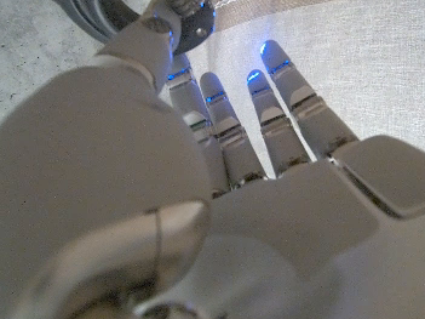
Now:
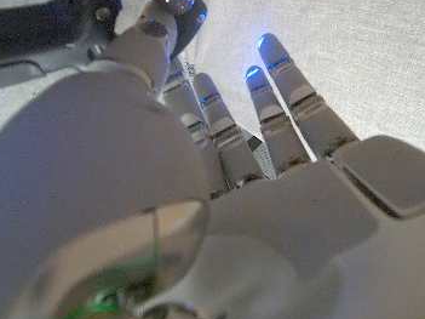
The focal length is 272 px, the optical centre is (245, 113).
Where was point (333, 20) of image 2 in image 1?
[340, 46]
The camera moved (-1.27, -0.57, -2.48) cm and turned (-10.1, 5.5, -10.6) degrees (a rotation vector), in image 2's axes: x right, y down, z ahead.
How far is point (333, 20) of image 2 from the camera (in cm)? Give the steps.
In image 1: (340, 46)
Lens distortion: small, but non-square pixels can throw off triangulation
Depth by eye ≈ 46.8 cm
